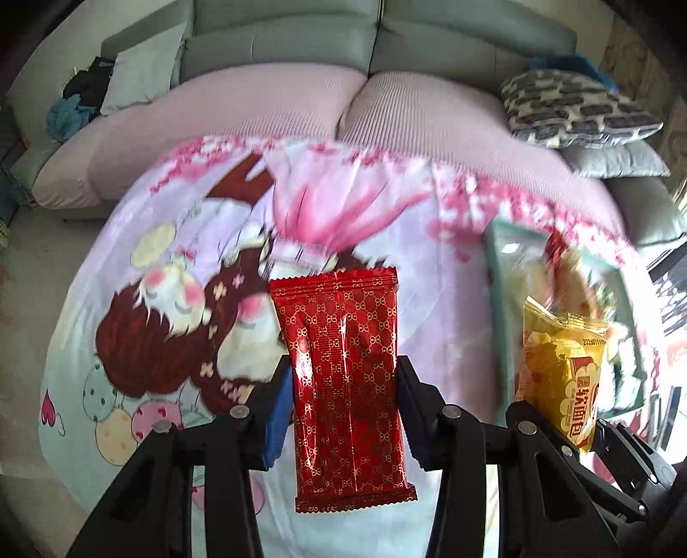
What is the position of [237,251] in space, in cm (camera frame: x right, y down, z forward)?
(-10.9, -4.5, 25.5)

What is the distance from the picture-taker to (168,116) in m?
0.456

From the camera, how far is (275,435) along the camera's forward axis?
77mm

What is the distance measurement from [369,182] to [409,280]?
147 mm

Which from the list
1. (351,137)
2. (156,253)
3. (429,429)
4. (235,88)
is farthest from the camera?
(235,88)

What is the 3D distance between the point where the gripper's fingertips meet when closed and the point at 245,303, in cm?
14.3

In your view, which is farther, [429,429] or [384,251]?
[384,251]

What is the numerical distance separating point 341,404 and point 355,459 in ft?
0.087

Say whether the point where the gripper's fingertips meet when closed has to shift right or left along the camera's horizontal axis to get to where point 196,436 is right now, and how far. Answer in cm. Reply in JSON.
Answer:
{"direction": "left", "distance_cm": 4.7}

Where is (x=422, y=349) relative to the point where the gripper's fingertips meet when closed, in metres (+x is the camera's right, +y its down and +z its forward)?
(0.071, 0.013, 0.093)

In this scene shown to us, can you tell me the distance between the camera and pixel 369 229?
0.281 metres

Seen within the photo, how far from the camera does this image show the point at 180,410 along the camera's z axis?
186 mm

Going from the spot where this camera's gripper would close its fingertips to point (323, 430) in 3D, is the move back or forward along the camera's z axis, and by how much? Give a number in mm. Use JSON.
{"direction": "back", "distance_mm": 27}

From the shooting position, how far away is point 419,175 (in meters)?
0.327

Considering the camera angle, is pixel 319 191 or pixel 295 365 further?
pixel 319 191

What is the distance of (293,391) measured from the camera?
0.108m

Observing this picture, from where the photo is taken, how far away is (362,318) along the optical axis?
0.117m

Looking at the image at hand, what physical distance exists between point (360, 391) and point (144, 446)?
8.8 cm

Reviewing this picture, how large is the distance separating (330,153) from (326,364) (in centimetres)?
33.0

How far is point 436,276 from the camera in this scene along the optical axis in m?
0.258

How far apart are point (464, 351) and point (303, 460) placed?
0.595 ft

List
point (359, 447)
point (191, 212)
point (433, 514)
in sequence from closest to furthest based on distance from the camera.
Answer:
point (359, 447) → point (433, 514) → point (191, 212)

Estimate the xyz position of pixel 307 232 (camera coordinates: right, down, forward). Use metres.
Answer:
(-0.037, -0.067, 0.273)

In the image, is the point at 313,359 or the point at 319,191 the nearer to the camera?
the point at 313,359

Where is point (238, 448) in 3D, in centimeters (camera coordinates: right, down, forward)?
(-2.9, 4.3, 6.1)

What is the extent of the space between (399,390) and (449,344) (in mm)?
143

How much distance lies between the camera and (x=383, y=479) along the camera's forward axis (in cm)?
9.6
